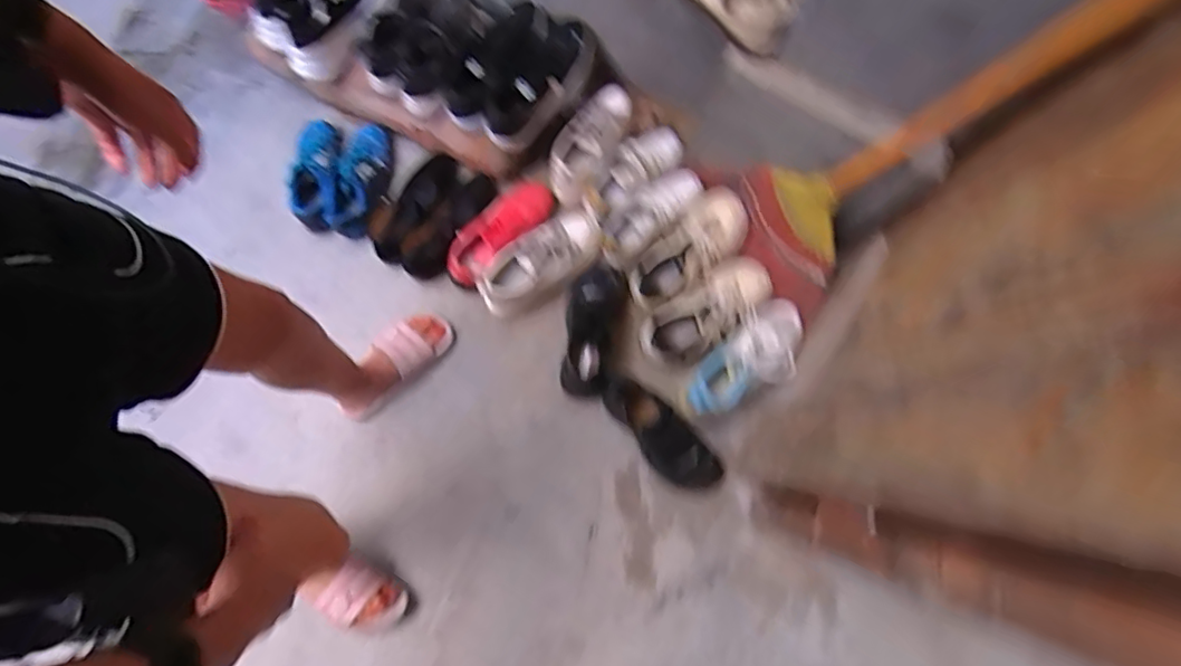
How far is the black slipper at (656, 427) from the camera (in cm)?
107.7
